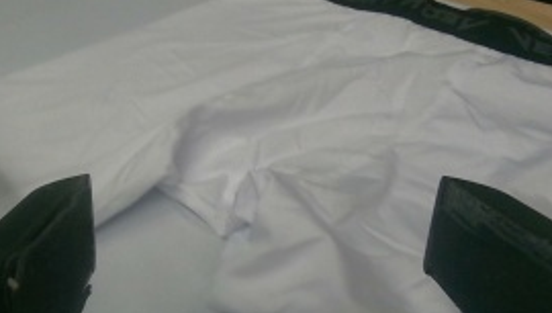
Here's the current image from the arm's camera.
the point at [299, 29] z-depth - 40.1 cm
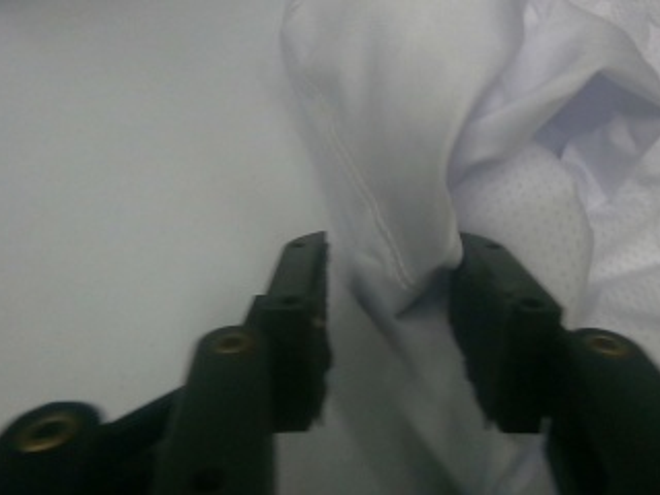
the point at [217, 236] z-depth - 12.1 cm
